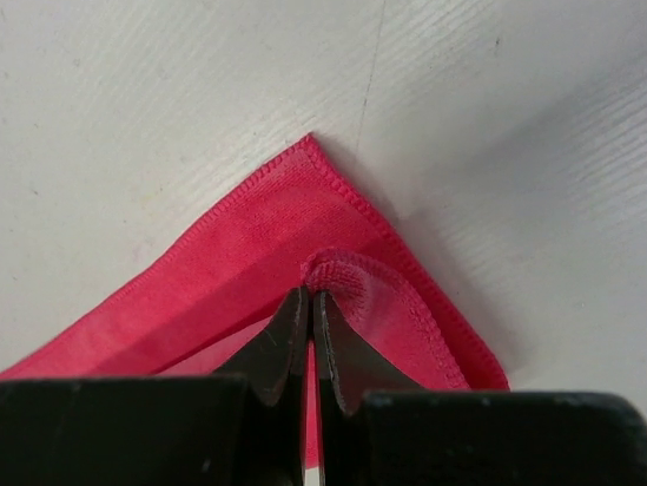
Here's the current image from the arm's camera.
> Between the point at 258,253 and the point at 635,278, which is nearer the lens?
The point at 635,278.
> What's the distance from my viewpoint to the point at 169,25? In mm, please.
188 mm.
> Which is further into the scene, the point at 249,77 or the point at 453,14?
The point at 249,77.
